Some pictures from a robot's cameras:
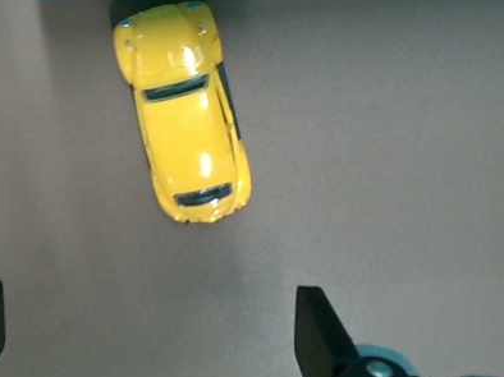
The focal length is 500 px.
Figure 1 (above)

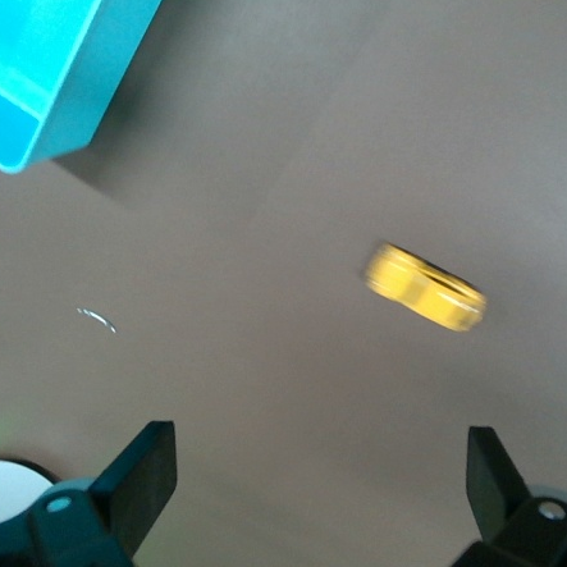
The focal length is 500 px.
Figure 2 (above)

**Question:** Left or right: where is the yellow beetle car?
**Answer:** right

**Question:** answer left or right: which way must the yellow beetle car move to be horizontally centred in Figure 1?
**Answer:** right

